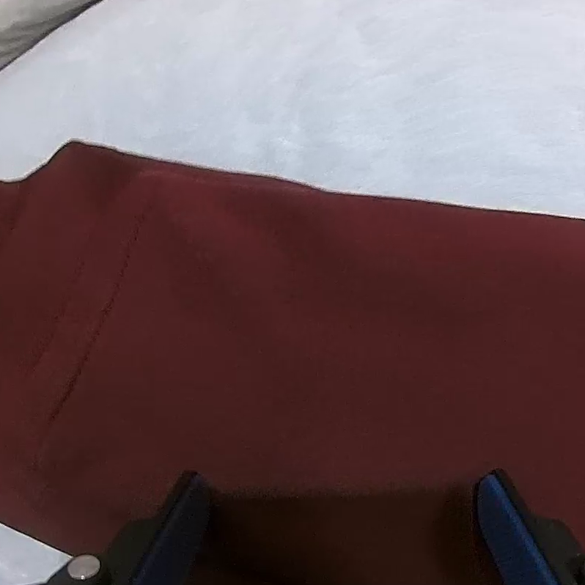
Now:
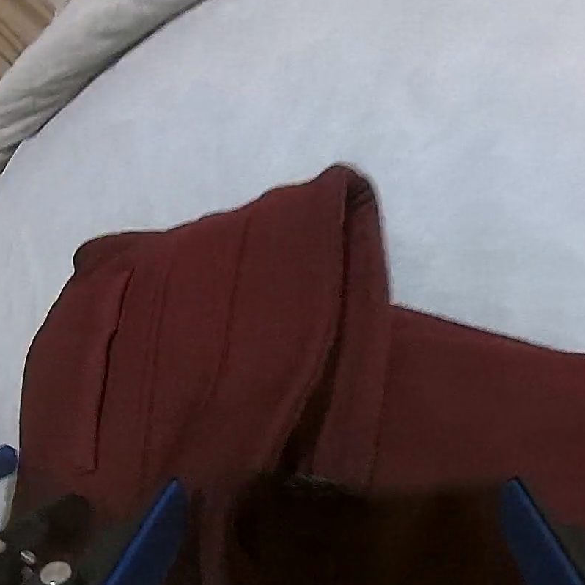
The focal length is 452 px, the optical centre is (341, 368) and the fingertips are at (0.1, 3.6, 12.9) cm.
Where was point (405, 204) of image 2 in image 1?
[352, 119]
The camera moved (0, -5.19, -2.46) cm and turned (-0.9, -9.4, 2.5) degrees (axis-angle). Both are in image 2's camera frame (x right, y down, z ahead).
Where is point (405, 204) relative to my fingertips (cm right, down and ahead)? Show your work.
Same point in image 1: (352, 119)
Lens distortion: too large to triangulate
Depth ≈ 24.7 cm
Right of the camera ≈ 3.7 cm
Down from the camera ≈ -9.5 cm
Offset = (right, down, depth) − fingertips = (3.7, -9.5, 24.7) − (0.1, 3.6, 12.9) = (3.6, -13.1, 11.8) cm
Would the fingertips close on that exact spot? no
